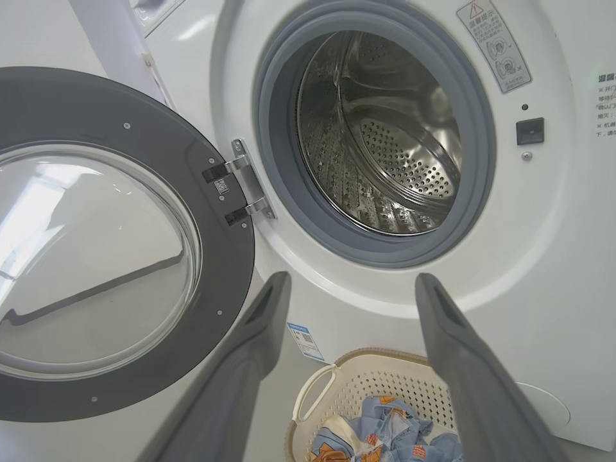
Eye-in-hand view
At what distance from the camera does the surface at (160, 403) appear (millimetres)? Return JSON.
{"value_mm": 773}

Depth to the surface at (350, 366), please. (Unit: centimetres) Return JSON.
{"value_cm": 52.9}

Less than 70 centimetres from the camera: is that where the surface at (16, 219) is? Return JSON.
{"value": true}

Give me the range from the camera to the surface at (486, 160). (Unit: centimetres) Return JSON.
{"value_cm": 28.7}

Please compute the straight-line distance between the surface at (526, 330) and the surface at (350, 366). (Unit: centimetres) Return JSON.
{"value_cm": 28.8}

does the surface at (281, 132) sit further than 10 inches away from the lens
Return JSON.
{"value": true}

